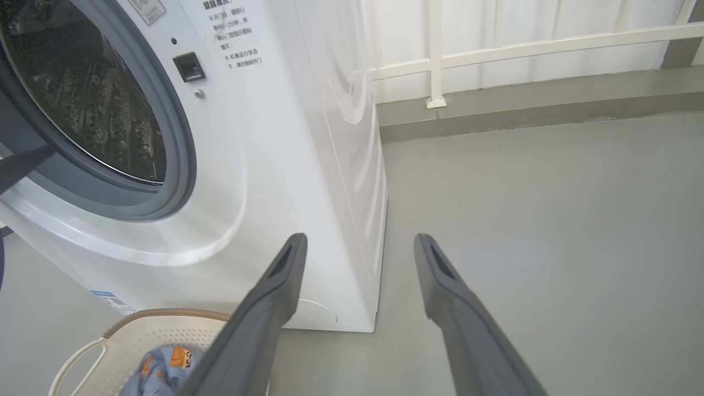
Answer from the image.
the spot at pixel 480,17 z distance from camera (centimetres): 82.5
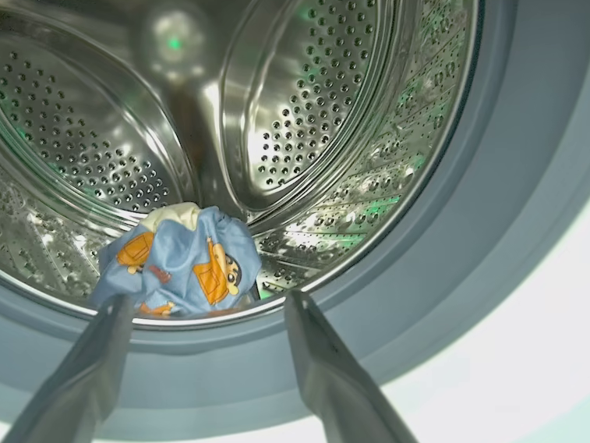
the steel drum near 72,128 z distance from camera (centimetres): 36.6
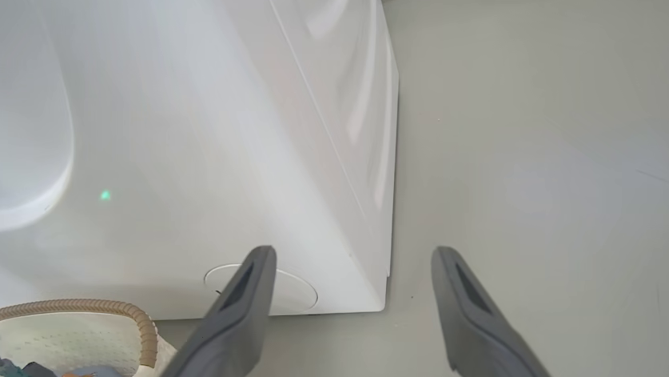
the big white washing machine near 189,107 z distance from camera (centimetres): 19.3
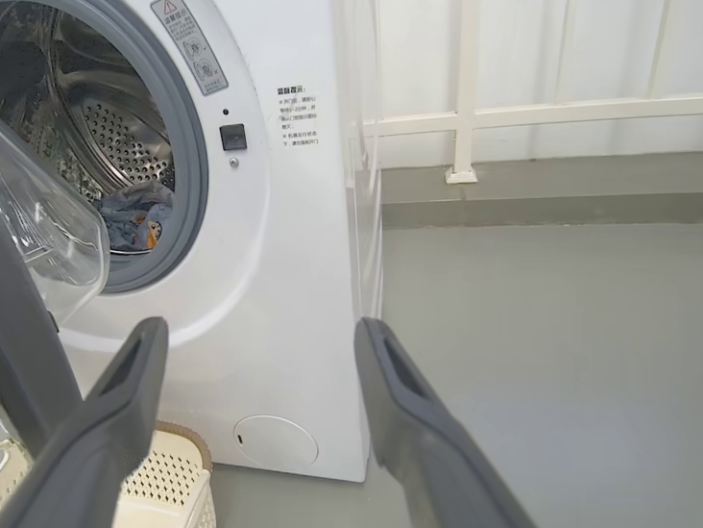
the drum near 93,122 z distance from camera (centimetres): 68.4
